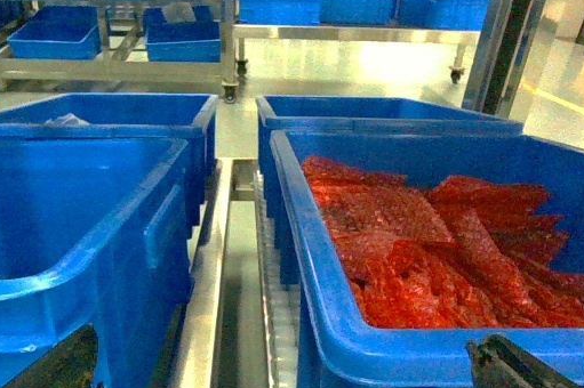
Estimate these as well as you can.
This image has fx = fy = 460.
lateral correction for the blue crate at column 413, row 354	Right
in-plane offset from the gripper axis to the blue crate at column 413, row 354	Right: 2.1 inches and down: 1.9 inches
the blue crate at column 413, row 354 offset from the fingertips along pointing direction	1.8 inches
